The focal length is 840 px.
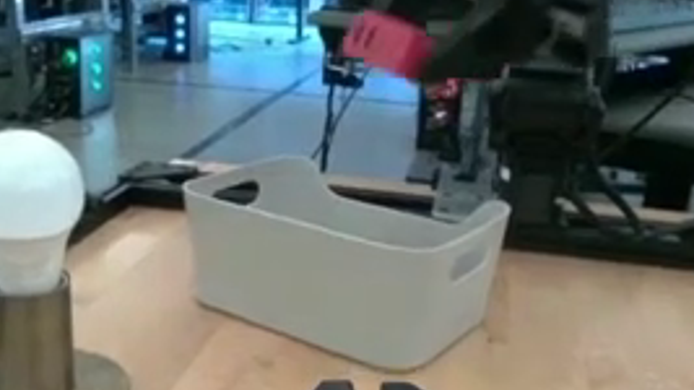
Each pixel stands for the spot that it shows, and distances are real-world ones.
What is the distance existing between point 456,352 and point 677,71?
87.1 cm

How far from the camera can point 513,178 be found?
29.49 inches

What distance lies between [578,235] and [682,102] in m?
0.47

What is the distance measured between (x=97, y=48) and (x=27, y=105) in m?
0.48

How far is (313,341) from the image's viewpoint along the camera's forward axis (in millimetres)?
530

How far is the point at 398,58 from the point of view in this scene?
523 millimetres

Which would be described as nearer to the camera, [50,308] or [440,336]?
[50,308]

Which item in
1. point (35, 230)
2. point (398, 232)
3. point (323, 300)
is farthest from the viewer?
point (398, 232)

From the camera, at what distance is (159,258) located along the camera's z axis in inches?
26.46

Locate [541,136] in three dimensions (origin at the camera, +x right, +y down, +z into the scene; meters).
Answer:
(0.160, -0.047, 0.716)

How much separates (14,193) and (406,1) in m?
0.29

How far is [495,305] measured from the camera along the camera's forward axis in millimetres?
633

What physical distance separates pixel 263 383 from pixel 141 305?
13.9cm

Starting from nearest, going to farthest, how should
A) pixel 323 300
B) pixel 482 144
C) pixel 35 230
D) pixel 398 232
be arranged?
1. pixel 35 230
2. pixel 323 300
3. pixel 398 232
4. pixel 482 144

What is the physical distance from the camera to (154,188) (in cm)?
80.0

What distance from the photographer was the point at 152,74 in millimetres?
5107

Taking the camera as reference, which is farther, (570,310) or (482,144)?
(482,144)

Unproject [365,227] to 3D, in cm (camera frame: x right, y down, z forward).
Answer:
(1.2, 2.6, 63.9)

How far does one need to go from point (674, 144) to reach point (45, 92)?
13.002 feet

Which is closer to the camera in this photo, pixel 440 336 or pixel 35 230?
pixel 35 230

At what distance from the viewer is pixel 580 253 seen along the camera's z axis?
0.75m

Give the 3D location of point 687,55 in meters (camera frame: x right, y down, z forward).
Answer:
(0.501, -0.203, 1.302)

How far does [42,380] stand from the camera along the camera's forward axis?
409mm
